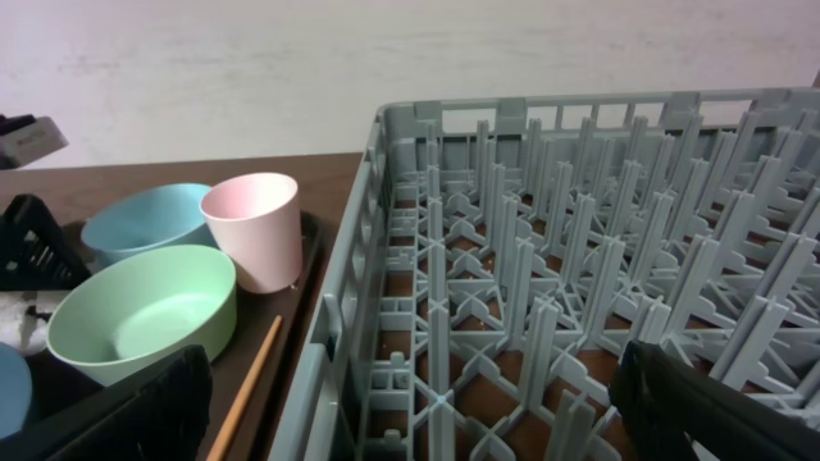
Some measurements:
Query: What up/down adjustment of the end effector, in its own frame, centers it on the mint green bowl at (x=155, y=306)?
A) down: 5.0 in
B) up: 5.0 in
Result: A) down: 5.0 in
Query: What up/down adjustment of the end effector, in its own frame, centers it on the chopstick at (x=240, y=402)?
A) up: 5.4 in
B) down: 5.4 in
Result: B) down: 5.4 in
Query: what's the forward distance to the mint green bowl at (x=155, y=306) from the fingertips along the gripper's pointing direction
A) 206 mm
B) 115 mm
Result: A) 206 mm
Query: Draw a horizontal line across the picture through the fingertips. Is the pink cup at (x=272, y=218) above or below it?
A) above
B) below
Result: A) above
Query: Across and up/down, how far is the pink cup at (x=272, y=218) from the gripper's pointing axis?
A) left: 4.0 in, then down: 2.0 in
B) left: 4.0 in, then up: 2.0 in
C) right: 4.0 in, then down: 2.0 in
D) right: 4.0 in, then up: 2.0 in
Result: A) left: 4.0 in, then down: 2.0 in
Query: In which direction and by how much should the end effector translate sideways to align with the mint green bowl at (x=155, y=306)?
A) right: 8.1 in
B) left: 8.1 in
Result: B) left: 8.1 in
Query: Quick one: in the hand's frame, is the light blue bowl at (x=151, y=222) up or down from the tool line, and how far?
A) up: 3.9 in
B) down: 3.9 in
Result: B) down: 3.9 in
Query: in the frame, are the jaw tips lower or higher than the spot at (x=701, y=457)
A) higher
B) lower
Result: A) higher
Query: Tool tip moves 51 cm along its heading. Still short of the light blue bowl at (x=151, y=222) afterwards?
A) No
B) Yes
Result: A) No
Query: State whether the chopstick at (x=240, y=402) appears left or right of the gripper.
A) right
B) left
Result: B) left
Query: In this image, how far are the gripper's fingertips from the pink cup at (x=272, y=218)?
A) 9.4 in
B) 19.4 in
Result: A) 9.4 in
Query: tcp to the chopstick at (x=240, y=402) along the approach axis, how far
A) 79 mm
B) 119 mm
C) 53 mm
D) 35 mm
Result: B) 119 mm
